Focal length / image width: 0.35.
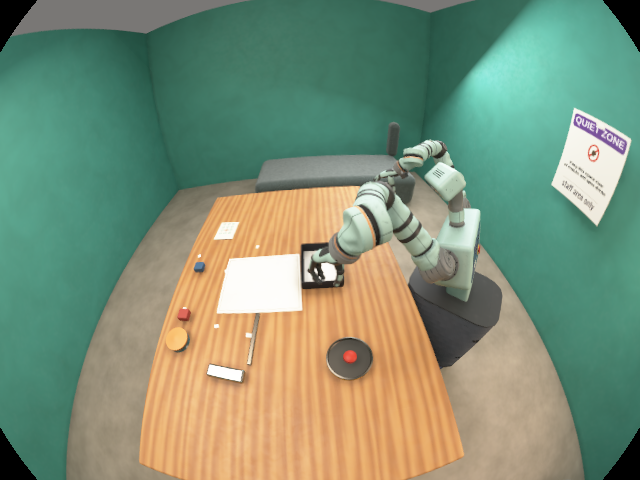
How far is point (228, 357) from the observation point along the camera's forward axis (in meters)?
0.684

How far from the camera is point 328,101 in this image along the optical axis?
282.2 centimetres

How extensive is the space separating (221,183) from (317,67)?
2.404 meters

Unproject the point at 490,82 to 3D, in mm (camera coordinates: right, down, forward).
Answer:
(1822, -1683, 1461)

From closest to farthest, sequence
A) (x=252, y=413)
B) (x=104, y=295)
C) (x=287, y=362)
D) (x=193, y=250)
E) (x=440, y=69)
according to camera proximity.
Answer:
(x=252, y=413), (x=287, y=362), (x=193, y=250), (x=104, y=295), (x=440, y=69)

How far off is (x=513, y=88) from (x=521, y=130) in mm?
441

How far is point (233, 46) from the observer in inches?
82.55

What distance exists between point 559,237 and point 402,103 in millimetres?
2853

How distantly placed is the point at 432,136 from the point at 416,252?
10.345 ft

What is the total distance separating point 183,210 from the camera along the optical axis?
2872mm

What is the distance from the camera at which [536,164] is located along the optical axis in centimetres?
122.9

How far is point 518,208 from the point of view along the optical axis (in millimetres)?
1548

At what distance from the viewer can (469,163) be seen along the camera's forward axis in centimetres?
220.6

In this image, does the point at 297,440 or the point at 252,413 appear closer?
the point at 297,440

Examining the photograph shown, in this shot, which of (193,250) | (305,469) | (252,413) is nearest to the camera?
(305,469)

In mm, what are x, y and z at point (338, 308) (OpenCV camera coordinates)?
(73, 270, 851)

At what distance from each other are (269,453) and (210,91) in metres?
3.753

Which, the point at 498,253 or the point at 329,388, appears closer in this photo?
the point at 329,388

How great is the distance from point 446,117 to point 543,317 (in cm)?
271.9

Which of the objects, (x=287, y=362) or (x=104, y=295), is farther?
(x=104, y=295)

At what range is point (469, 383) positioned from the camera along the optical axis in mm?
1095

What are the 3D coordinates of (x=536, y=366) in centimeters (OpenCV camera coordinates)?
(181.6, 106.1, 101.3)

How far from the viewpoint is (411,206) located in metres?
2.784
